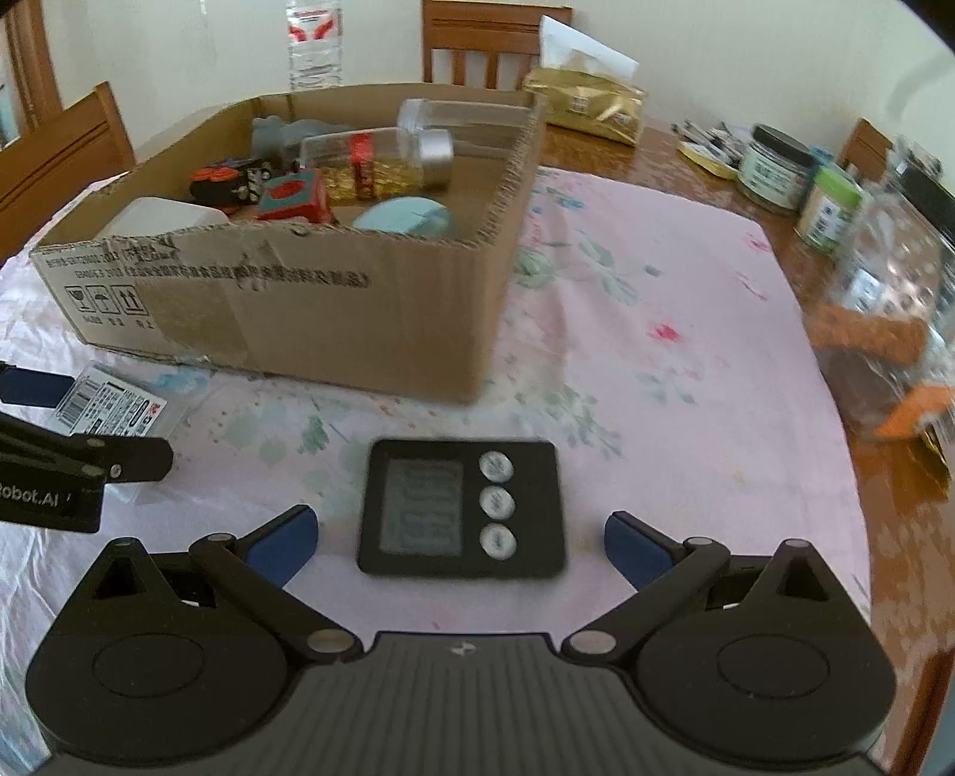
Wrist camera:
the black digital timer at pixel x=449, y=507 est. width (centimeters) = 7
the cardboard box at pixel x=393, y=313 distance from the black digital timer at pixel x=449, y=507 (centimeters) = 7
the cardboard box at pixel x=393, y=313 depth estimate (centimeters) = 14
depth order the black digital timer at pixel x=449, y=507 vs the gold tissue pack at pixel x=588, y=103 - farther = gold tissue pack
